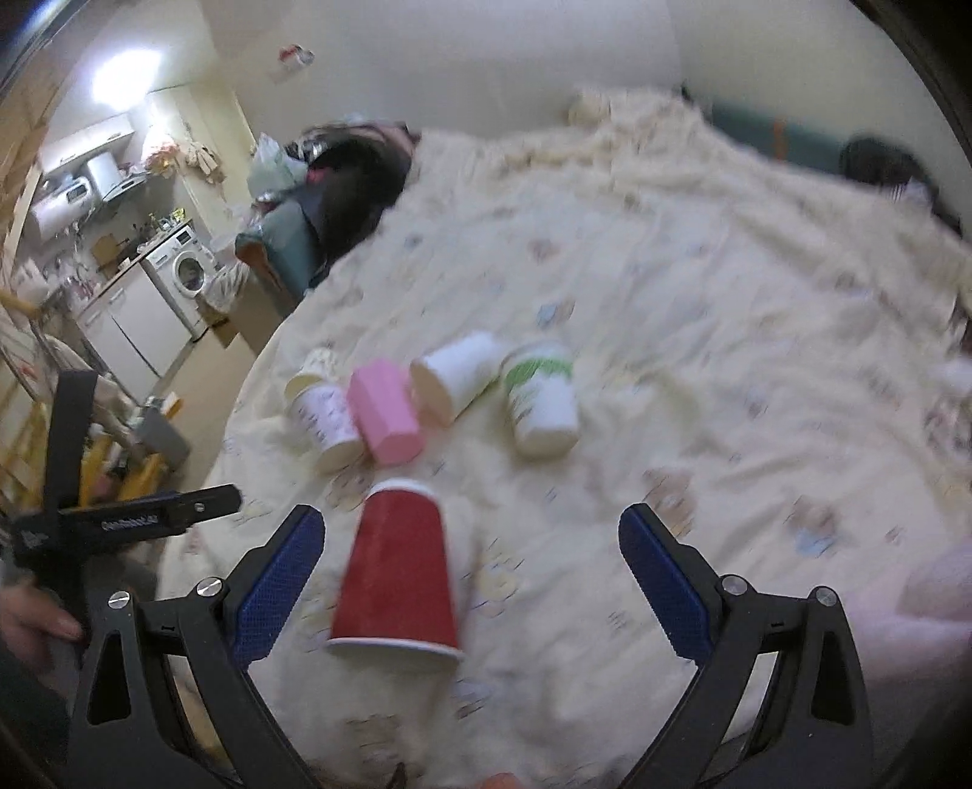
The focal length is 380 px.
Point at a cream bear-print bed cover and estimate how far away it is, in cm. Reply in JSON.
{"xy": [751, 316], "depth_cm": 34.6}
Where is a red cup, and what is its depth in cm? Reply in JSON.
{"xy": [396, 598], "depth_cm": 19.7}
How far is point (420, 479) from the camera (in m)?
0.35
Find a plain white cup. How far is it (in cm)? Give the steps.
Pixel: (450, 376)
Opposite edges: (437, 349), (481, 393)
Size in the image = sqrt((481 - 437)**2 + (393 - 349)**2) = 62 px
Actual size ~ 6.0 cm
Distance from the camera = focal length * actual size / size in the image = 380 * 6.0 / 62 = 36.8 cm
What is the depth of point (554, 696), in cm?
18.3
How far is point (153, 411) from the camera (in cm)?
114.9
